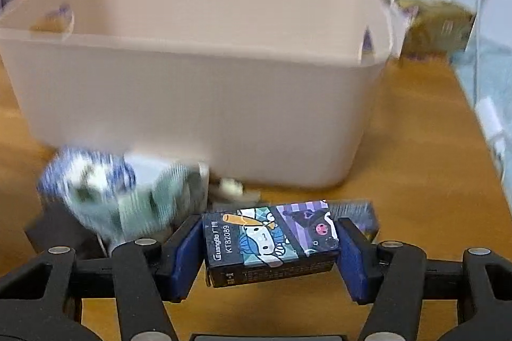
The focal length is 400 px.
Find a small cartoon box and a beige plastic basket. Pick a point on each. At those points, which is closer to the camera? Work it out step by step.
Small cartoon box: at (269, 242), depth ~ 12.5 cm
Beige plastic basket: at (237, 67), depth ~ 21.6 cm
Compare the depths: 12.5 < 21.6
Closer to the camera: small cartoon box
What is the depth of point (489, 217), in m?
0.285
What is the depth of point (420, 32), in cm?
47.3
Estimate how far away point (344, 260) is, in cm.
11.5
